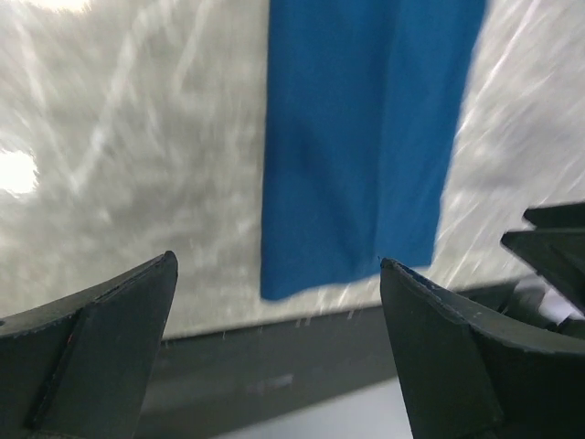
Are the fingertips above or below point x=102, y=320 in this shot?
Above.
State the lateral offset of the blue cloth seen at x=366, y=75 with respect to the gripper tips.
Right: 62 mm.
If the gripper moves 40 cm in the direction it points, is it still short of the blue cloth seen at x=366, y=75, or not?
No.
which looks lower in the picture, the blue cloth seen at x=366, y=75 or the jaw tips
The jaw tips.
